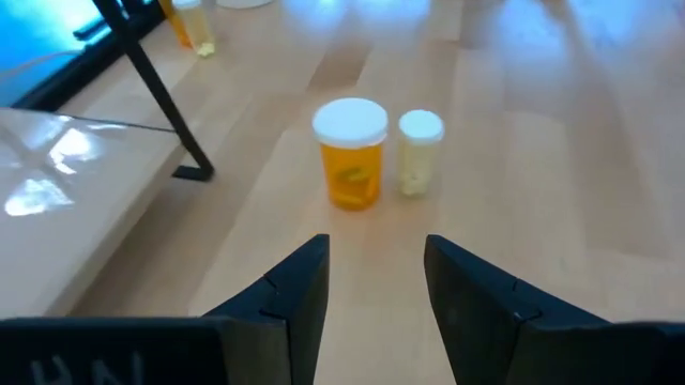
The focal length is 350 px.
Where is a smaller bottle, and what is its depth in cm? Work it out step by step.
Pixel: (422, 127)
Endpoints: (399, 153), (437, 153)
Span in pixels = 437 - 399 = 38 px
Real span ≈ 2.4 cm
Depth = focal length * real span / span in pixels = 350 * 2.4 / 38 = 22.1 cm
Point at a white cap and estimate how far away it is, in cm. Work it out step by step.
Pixel: (350, 121)
Endpoints: (313, 123), (386, 123)
Span in pixels = 386 - 313 = 73 px
Real span ≈ 4.4 cm
Depth = focal length * real span / span in pixels = 350 * 4.4 / 73 = 21.1 cm
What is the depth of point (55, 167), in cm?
23.2
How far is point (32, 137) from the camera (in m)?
0.253
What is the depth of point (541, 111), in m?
0.304
